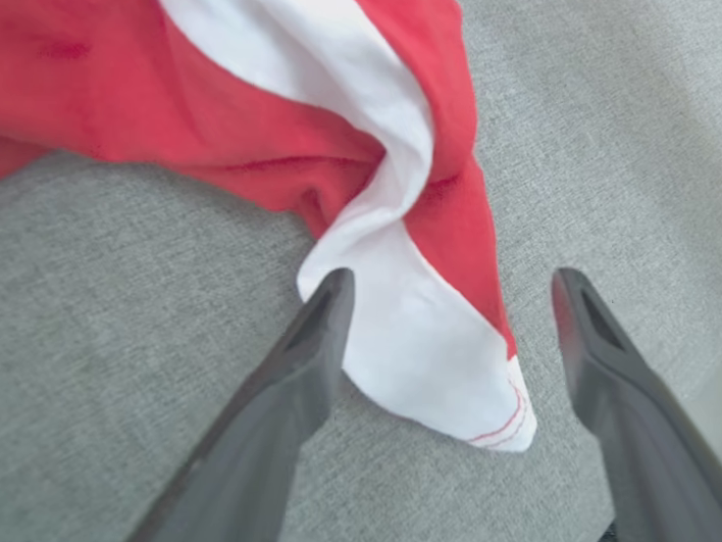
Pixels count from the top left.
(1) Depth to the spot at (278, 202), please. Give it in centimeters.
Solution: About 15 centimeters
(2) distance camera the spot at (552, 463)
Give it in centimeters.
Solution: About 16 centimeters
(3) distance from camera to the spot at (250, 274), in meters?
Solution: About 0.15 meters
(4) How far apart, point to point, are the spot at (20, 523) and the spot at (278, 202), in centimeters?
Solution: About 9 centimeters
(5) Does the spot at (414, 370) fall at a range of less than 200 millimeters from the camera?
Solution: Yes
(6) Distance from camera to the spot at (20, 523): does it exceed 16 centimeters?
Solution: No
